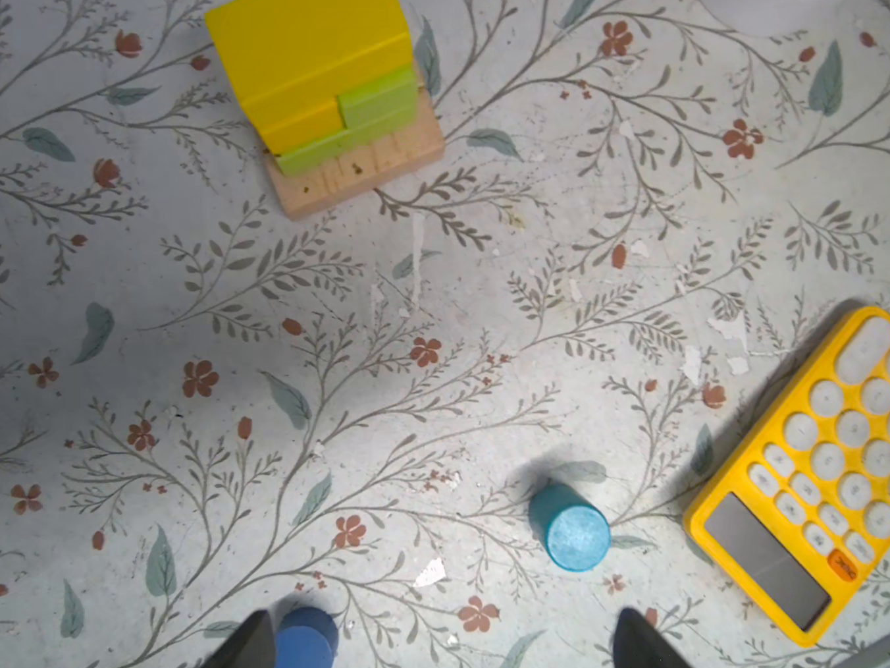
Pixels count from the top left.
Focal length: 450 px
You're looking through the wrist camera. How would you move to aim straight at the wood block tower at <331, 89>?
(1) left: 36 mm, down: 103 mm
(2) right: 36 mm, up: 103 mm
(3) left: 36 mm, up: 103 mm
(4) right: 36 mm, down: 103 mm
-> 3
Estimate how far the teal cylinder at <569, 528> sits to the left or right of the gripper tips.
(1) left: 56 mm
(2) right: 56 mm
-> 2
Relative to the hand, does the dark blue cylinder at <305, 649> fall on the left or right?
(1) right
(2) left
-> 2
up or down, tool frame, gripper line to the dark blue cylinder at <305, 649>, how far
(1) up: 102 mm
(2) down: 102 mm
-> 2
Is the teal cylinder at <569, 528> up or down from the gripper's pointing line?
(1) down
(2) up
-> 1
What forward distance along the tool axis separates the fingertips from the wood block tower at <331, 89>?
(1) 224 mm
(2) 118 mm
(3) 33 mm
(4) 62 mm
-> 2
